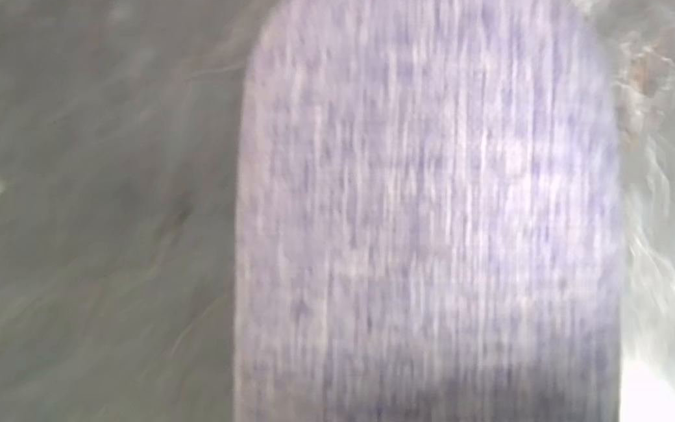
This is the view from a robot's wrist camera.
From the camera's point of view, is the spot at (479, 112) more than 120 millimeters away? no
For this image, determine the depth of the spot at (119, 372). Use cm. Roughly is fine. 12 centimeters
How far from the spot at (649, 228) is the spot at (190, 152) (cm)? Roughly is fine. 11 centimeters
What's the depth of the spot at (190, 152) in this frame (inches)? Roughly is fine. 4 inches
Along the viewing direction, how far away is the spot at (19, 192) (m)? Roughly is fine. 0.12 meters
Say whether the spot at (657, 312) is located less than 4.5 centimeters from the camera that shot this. no
